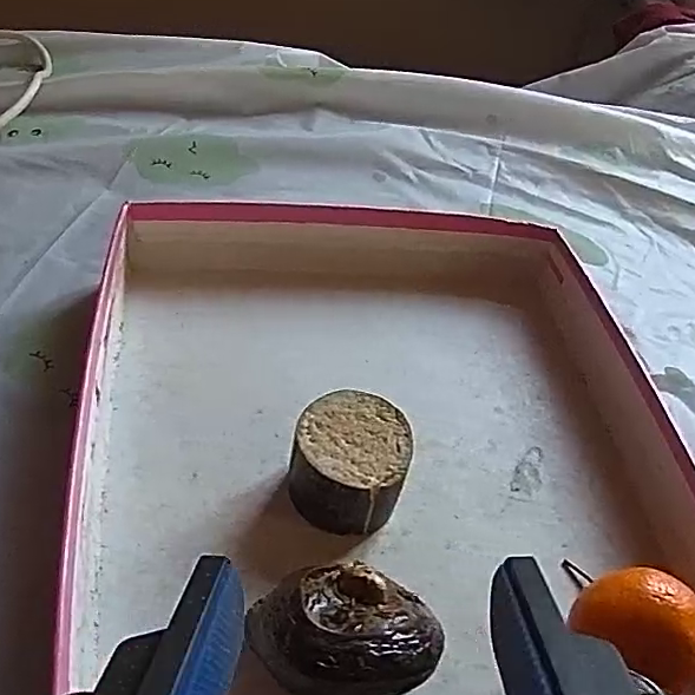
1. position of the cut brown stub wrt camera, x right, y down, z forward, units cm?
-0.3, 2.2, 20.5
